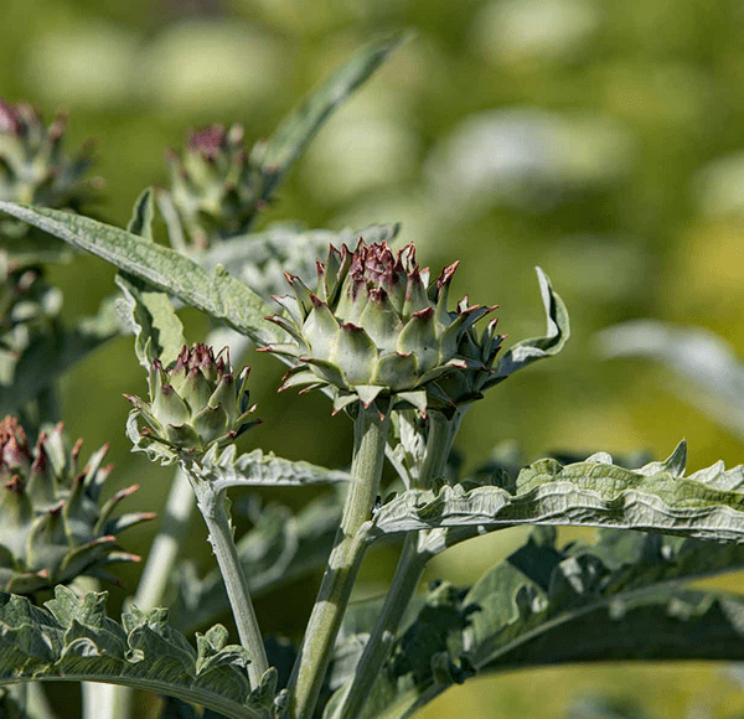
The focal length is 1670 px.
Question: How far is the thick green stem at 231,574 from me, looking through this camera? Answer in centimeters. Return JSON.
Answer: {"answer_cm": 68.6}

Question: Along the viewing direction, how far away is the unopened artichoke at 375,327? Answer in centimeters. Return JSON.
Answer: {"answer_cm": 67.0}

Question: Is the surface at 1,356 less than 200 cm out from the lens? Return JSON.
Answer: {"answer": true}

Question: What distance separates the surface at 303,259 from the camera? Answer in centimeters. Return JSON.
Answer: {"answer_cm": 86.6}

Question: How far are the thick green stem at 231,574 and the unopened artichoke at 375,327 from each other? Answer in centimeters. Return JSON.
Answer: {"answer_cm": 11.8}

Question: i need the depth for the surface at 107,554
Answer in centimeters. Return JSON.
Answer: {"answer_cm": 79.4}

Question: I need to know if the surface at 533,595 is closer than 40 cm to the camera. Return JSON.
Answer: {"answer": false}

